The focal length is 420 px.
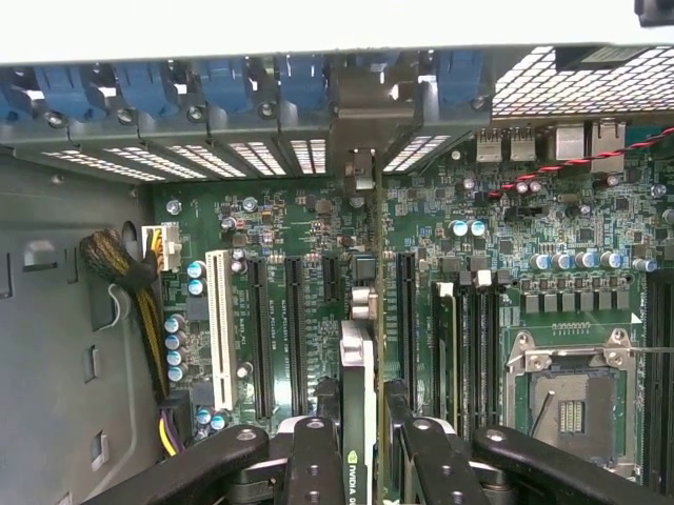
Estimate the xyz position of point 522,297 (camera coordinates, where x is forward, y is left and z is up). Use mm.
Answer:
(234, -106, -23)

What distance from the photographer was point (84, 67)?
0.344 ft

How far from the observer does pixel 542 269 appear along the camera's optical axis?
234 millimetres

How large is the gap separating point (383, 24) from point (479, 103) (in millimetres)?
52

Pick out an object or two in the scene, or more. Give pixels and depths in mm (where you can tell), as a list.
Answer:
- blue clips (228, 84): 106 mm
- gpu (356, 362)
- motherboard (304, 210): 231 mm

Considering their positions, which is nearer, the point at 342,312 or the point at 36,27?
the point at 36,27

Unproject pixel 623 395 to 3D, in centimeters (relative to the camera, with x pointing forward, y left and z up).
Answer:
(24.0, -16.9, -8.0)

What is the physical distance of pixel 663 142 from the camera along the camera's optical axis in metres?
0.226

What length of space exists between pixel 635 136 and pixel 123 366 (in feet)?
0.954

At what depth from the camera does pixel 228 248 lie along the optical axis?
23.1cm

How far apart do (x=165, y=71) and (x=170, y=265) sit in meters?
0.126

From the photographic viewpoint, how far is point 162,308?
23.2 cm

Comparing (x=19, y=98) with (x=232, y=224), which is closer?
(x=19, y=98)

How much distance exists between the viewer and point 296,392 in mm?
235

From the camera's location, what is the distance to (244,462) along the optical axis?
96mm

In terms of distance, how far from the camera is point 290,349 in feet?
0.768

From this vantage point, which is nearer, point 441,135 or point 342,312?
point 441,135

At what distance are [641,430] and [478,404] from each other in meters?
0.099
